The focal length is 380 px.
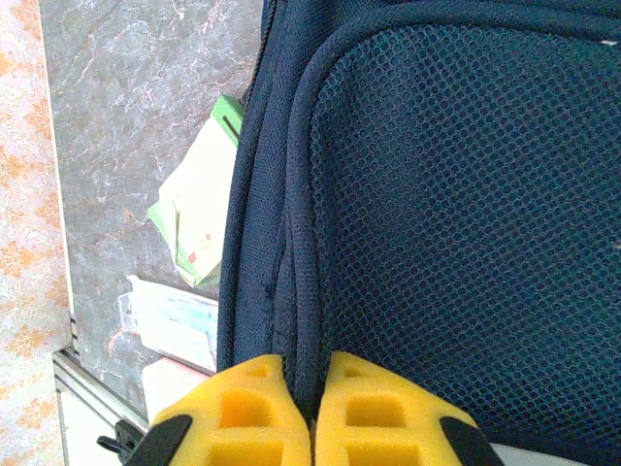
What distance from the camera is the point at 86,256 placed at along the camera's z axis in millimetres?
513

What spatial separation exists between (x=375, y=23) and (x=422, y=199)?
0.048 m

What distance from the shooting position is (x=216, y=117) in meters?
0.299

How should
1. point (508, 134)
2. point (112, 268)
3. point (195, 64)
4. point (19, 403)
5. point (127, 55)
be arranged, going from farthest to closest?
point (19, 403) → point (112, 268) → point (127, 55) → point (195, 64) → point (508, 134)

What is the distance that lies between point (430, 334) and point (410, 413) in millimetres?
47

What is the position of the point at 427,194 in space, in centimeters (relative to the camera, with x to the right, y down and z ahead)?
(3.2, -1.0, 10.8)

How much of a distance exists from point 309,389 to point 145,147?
15.02 inches

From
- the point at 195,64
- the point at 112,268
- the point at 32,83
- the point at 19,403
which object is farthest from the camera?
the point at 19,403

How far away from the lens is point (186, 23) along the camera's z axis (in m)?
0.325

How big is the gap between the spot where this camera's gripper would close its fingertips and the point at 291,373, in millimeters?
14

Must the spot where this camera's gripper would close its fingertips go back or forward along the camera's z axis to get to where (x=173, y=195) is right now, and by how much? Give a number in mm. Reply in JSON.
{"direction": "forward", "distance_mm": 244}

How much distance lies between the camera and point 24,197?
0.574 m

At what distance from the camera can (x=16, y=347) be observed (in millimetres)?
605

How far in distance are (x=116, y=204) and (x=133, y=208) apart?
0.035 metres

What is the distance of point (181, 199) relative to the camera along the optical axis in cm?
33.3

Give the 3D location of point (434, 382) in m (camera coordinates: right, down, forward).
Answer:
(0.035, 0.045, 0.110)

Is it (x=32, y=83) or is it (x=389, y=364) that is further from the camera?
(x=32, y=83)

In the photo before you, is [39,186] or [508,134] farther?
[39,186]

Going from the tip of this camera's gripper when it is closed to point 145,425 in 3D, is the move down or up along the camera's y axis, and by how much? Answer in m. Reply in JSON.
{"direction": "down", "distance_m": 0.227}

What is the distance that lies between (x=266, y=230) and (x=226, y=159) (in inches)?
8.34

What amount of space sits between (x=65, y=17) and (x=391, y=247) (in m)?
0.517

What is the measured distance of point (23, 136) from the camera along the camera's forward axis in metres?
0.557

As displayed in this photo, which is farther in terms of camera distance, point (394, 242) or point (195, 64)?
point (195, 64)

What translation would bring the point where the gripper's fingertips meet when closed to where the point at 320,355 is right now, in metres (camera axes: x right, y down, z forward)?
(0.001, -0.009, -0.014)

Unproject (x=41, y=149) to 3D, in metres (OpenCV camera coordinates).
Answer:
(-0.421, -0.124, 0.579)

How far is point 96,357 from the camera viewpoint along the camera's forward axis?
1.816 feet

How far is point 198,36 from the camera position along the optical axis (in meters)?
0.320
